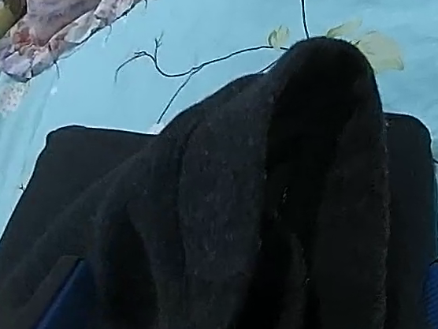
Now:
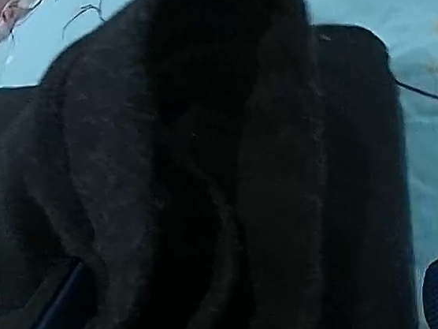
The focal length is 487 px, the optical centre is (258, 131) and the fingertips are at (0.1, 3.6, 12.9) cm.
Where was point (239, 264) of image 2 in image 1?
[308, 292]
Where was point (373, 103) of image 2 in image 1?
[414, 177]
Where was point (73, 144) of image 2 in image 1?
[187, 186]
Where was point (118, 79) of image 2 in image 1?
[243, 144]
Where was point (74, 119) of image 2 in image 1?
[193, 168]
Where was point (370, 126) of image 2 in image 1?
[409, 195]
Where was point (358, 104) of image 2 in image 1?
[400, 176]
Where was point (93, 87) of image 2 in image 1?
[216, 146]
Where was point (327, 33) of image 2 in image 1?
[387, 120]
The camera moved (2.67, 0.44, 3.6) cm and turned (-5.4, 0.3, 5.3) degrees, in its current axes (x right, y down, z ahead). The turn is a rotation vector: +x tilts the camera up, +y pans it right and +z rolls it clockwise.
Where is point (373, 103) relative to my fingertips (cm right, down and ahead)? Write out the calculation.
Match in image 1: (414, 177)
Lens distortion: too large to triangulate
Estimated depth ≈ 14.1 cm
Right of the camera = (x − centre x) × depth / focal length = (373 − 258) × 14.1 / 487 = 3.3 cm
Down from the camera = (y − centre y) × depth / focal length = (103 − 131) × 14.1 / 487 = -0.8 cm
From the fingertips = (right, down, depth) − fingertips = (3.3, -0.8, 14.1) − (0.1, 3.6, 12.9) = (3.2, -4.4, 1.2) cm
Between the fingers? no
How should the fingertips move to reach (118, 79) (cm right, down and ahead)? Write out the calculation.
Match in image 1: (243, 144)
Lens distortion: small
Corrected for the turn = (243, 144) rotated by (5.4, -0.3, -5.3) degrees = (240, 100)
Disparity in x = 240 − 118 = 122 px
Pixels from centre = 240 − 258 = -18 px
Depth = (focal length × move right − pixels from centre × move ahead) / disparity = (487 × 2.67 − (-18) × 3.6) / 122 = (1300.29 − (-64.8)) / 122 = 1365.09 / 122 = 11.2 cm
Right of the camera = (x − centre x) × depth / focal length = (118 − 258) × 11.2 / 487 = -3.2 cm
Down from the camera = (y − centre y) × depth / focal length = (79 − 131) × 11.2 / 487 = -1.2 cm
From the fingertips = (right, down, depth) − fingertips = (-3.2, -1.2, 11.2) − (0.1, 3.6, 12.9) = (-3.3, -4.8, -1.7) cm
Between the fingers? no
